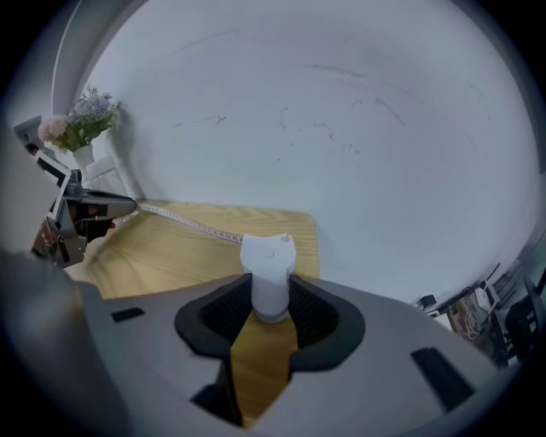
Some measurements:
**Question:** How far apart are the white tape measure case at (x=267, y=272) and the spot at (x=196, y=228) in real space, point to point?
**Answer:** About 140 mm

**Question:** Need depth of the white tape measure case at (x=267, y=272) from the camera.
**Answer:** About 104 mm

**Question:** Along the viewing direction, how far away is the spot at (x=193, y=158)?
**Answer:** About 195 mm

**Question:** How far back from the lens is the spot at (x=283, y=131)?
**Answer:** About 154 mm

**Question:** Using depth, how far is the spot at (x=287, y=221) from the spot at (x=283, y=131)?
**Answer:** About 127 mm

**Question:** Find the depth of the spot at (x=196, y=228).
**Answer:** About 181 mm

